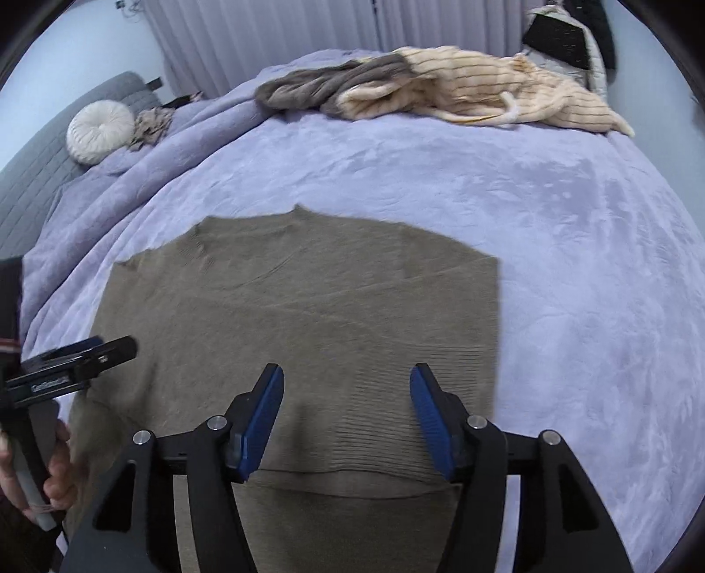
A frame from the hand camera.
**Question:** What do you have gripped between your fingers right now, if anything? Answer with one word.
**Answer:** Nothing

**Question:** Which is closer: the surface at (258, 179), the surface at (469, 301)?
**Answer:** the surface at (469, 301)

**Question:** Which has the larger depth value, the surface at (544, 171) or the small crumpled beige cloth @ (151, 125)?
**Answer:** the small crumpled beige cloth @ (151, 125)

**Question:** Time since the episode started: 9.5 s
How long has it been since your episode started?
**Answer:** 9.5 seconds

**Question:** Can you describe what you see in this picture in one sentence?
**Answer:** A brownish-grey long-sleeved top is laid out and partly folded on a bed with a lilac cover, with open blue-tipped gripper fingers in front of it, a hand holding another gripper at the left, and a bundle of cream and grey cloth further back.

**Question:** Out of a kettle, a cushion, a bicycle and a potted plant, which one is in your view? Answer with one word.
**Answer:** Cushion

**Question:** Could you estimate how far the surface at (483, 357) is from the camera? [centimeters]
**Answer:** about 14.4 centimetres

